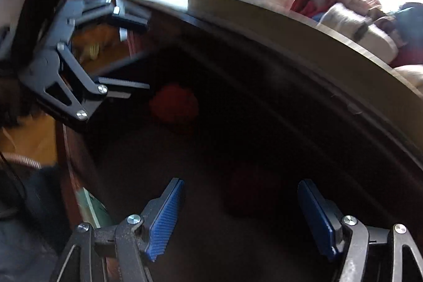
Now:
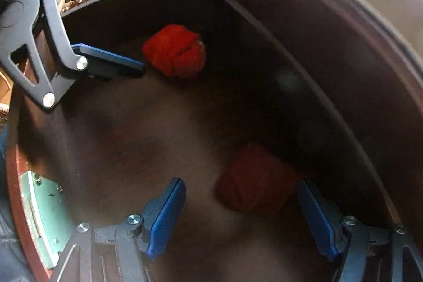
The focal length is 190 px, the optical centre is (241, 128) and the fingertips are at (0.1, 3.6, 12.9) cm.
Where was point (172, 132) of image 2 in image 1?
[181, 163]
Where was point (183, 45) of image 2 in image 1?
[179, 97]
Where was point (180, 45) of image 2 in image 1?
[177, 97]
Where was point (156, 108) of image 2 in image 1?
[166, 148]
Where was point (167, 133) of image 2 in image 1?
[178, 164]
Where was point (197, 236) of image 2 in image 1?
[202, 241]
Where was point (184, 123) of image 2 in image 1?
[189, 156]
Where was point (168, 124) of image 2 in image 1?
[177, 158]
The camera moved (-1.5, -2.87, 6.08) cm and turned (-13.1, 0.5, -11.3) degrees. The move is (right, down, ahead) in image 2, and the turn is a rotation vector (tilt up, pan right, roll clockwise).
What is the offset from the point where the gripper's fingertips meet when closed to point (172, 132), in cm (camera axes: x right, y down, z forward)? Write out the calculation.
Same point in image 1: (181, 163)
Lens distortion: small
Without the rotation = (181, 163) rotated by (13.1, -0.5, 11.3) degrees = (178, 107)
Shift in y = 107 − 132 = -25 px
Pixels from centre = 107 − 128 = -21 px
Depth = (focal length × move down − pixels from centre × move ahead) ÷ shift = (190 × (-2.87) − (-21) × 6.08) ÷ (-25) = (-545.3 − (-127.68)) ÷ (-25) = -417.62 ÷ (-25) = 16.7 cm
Right of the camera ≈ -6.4 cm
Down from the camera ≈ 0.3 cm
Offset = (right, down, depth) − fingertips = (-6.4, 0.3, 16.7) − (0.1, 3.6, 12.9) = (-6.5, -3.3, 3.8) cm
Between the fingers? no
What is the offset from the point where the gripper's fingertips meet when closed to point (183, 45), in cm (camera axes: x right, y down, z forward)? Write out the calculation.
Same point in image 1: (179, 97)
Lens distortion: too large to triangulate
Depth ≈ 17.2 cm
Right of the camera ≈ -5.9 cm
Down from the camera ≈ -8.4 cm
Offset = (right, down, depth) − fingertips = (-5.9, -8.4, 17.2) − (0.1, 3.6, 12.9) = (-6.0, -12.0, 4.3) cm
Between the fingers? no
